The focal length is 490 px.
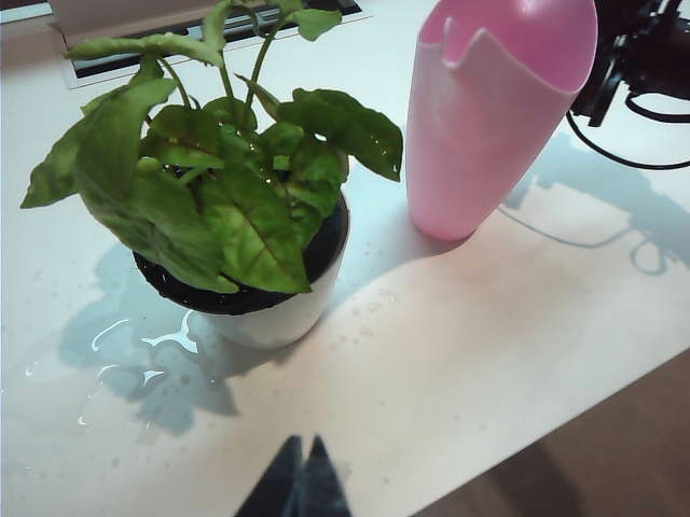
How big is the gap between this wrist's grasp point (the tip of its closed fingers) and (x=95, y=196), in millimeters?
141

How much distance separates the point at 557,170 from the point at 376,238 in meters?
0.226

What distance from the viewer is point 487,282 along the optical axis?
459 mm

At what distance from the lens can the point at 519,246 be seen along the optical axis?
1.586 ft

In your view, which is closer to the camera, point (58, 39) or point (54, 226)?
point (54, 226)

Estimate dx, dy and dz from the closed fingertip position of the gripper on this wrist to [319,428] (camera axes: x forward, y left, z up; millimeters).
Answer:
(284, 17, -92)

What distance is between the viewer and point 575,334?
43.5 cm

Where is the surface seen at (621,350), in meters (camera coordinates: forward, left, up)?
(0.430, -0.233, -0.079)

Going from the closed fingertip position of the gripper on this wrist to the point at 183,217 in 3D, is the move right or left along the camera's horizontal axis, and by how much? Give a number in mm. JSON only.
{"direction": "left", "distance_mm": 48}

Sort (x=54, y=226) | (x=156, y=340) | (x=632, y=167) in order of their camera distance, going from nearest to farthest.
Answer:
(x=156, y=340), (x=54, y=226), (x=632, y=167)

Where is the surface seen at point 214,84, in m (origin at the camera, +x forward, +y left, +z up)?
(0.584, 0.167, 0.209)

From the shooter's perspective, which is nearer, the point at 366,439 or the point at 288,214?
the point at 288,214

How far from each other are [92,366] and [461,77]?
0.352 metres

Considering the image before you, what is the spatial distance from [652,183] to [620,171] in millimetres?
36

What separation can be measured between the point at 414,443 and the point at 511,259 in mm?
202

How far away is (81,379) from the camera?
0.388 m

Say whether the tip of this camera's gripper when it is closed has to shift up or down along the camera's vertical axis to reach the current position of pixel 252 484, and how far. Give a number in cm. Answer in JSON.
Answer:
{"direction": "down", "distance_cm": 12.4}

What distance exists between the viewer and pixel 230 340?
0.412m

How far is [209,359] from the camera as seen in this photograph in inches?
15.88

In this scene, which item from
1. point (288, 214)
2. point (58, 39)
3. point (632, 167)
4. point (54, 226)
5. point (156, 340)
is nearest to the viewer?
point (288, 214)

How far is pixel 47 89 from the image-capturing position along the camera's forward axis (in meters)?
0.562

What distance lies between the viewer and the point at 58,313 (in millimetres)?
416

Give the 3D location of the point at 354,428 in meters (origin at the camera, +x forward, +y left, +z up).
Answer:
(0.380, 0.000, -0.131)

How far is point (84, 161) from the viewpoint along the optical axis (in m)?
0.174

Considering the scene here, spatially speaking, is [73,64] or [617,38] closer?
[617,38]

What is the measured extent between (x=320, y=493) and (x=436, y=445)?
0.323 meters

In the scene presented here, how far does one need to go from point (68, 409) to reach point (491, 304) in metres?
0.358
